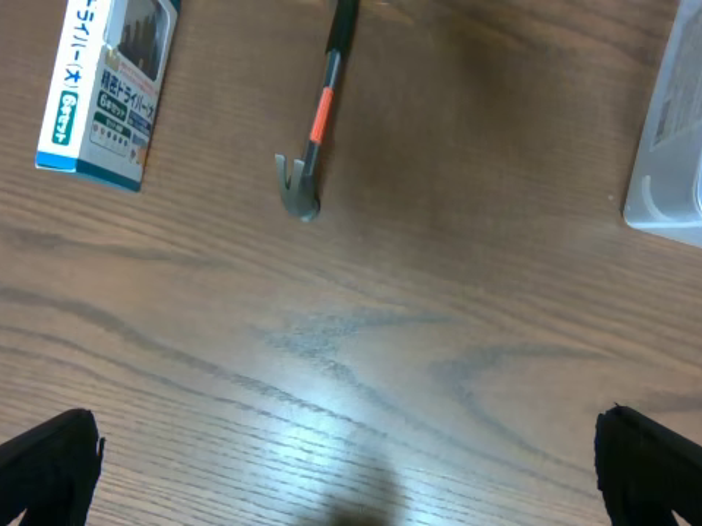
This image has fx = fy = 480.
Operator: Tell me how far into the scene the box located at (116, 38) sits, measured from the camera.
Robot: The range from the camera to the box located at (116, 38) is 25.1 cm.
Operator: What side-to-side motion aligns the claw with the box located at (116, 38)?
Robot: The left/right gap between the gripper fingers and the box located at (116, 38) measures 13.0 cm left.
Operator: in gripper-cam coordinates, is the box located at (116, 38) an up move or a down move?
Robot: To face the box located at (116, 38) head-on, the arm should shift in its camera frame up.
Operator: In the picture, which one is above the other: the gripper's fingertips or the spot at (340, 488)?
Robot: In the picture, the gripper's fingertips are above the spot at (340, 488).
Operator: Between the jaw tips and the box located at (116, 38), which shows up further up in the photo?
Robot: The box located at (116, 38) is further up in the photo.
